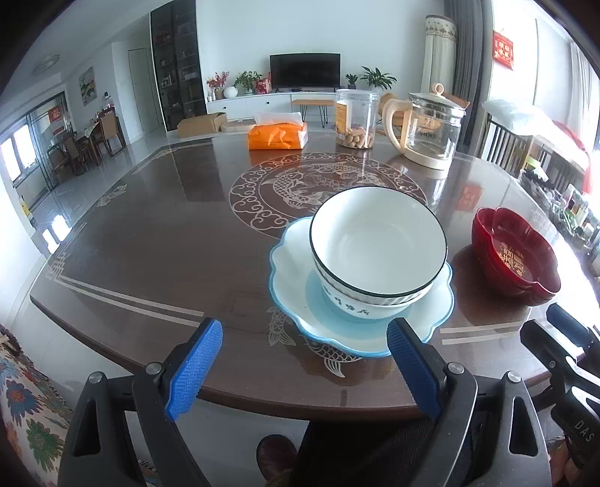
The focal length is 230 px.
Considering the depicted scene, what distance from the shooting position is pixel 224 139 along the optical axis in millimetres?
641

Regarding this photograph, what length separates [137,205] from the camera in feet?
1.313

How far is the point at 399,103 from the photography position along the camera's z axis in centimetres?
42.6

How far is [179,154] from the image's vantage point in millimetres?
597

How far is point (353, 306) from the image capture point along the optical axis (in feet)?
0.566

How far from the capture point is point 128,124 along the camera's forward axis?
2.752 meters

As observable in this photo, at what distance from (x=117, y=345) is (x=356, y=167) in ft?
1.720

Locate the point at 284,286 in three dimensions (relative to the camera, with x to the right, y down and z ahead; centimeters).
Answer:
(-1.7, 2.6, 20.5)

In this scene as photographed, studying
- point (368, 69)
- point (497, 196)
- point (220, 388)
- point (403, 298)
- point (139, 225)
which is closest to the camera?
point (403, 298)

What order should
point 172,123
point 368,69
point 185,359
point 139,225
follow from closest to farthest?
1. point 185,359
2. point 139,225
3. point 368,69
4. point 172,123

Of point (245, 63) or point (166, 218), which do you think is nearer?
point (166, 218)

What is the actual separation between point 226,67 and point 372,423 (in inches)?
136.52

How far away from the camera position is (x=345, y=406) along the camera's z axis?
0.542 ft

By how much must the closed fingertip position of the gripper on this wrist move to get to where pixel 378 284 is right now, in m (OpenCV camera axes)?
(0.060, -0.014, 0.045)

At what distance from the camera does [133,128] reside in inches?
114.31

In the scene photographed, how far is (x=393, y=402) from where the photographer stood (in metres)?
0.163

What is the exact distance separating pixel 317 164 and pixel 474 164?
1.766 ft

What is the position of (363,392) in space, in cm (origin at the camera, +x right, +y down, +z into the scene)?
(5.2, 11.7, 17.3)

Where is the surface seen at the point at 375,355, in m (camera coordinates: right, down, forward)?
(0.050, 0.068, 0.146)

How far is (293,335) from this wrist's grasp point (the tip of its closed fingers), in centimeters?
9.3

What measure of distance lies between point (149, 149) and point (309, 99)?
2.348 meters

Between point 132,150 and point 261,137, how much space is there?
3768 mm

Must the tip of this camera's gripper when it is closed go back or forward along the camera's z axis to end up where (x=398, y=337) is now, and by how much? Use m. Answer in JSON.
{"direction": "back", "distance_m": 0.033}

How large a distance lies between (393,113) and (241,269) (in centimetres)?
50.0

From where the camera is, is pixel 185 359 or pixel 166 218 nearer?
pixel 185 359

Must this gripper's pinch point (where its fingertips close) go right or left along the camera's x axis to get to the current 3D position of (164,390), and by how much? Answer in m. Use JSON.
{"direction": "left", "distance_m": 0.047}
